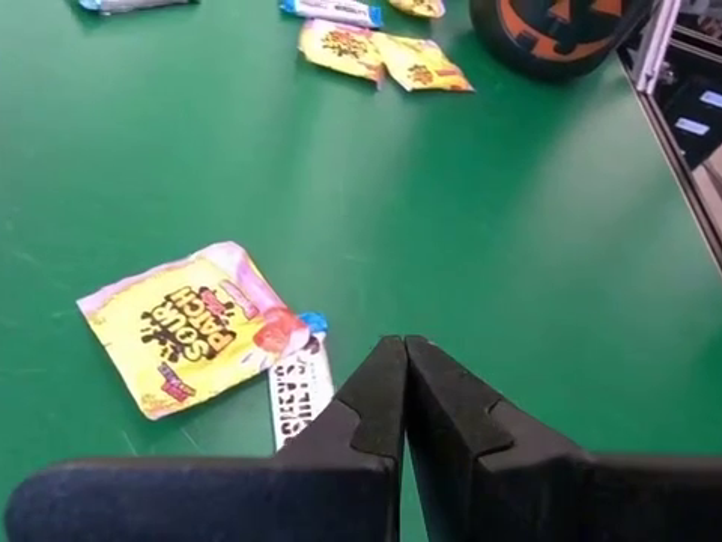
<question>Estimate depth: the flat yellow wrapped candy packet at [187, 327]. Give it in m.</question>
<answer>0.218</answer>
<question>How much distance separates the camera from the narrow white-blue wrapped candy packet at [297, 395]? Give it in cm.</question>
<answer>21.6</answer>
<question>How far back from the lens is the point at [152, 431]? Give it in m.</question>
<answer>0.199</answer>
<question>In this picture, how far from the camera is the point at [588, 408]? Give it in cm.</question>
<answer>26.3</answer>
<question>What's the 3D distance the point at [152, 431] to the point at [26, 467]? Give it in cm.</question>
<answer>4.4</answer>
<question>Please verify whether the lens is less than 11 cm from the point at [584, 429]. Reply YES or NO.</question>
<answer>NO.</answer>
